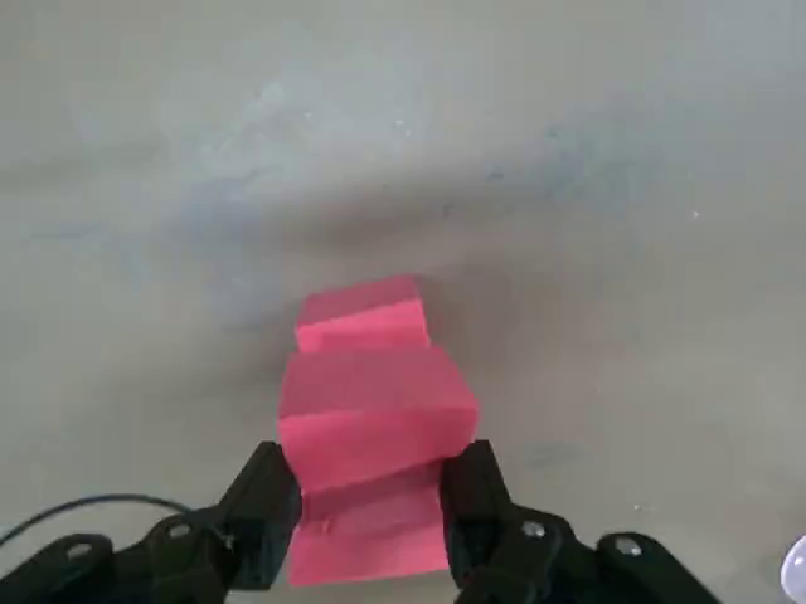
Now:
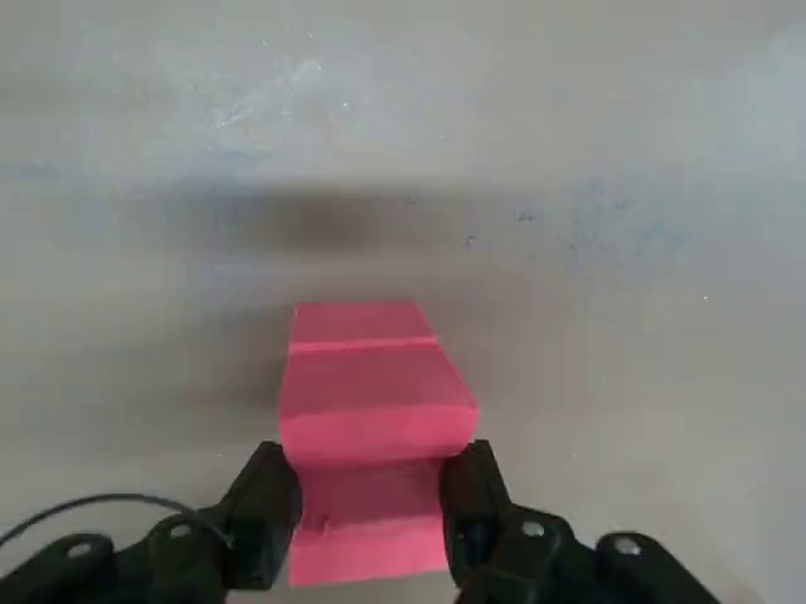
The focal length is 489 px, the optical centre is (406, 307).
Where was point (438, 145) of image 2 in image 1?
[401, 131]
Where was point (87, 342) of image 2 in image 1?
[140, 366]
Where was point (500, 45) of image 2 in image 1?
[437, 27]
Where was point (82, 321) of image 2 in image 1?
[133, 349]
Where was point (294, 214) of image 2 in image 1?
[286, 222]
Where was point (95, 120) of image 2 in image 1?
[107, 178]
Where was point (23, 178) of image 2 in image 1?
[63, 239]
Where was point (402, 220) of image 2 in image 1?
[383, 207]
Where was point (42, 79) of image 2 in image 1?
[61, 156]
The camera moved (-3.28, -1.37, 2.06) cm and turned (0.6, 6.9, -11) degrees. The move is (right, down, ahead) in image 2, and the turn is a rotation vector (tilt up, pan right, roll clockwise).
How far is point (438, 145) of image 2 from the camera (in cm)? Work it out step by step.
Same point in image 1: (401, 131)
Lens distortion: small
With the camera's turn undone = (401, 131) rotated by (-0.6, -6.9, 11) degrees = (376, 133)
Disparity in x = 376 − 438 = -62 px
Pixels from centre = 376 − 406 = -30 px
Depth = (focal length × move right − pixels from centre × move ahead) ÷ disparity = (489 × (-3.28) − (-30) × 2.06) ÷ (-62) = (-1603.92 − (-61.8)) ÷ (-62) = -1542.12 ÷ (-62) = 24.9 cm
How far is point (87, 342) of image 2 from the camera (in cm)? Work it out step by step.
Same point in image 1: (140, 366)
Lens distortion: small
With the camera's turn undone = (140, 366) rotated by (-0.6, -6.9, 11) degrees = (50, 314)
Disparity in x = 50 − 87 = -37 px
Pixels from centre = 50 − 406 = -356 px
Depth = (focal length × move right − pixels from centre × move ahead) ÷ disparity = (489 × (-3.28) − (-356) × 2.06) ÷ (-37) = (-1603.92 − (-733.36)) ÷ (-37) = -870.56 ÷ (-37) = 23.5 cm
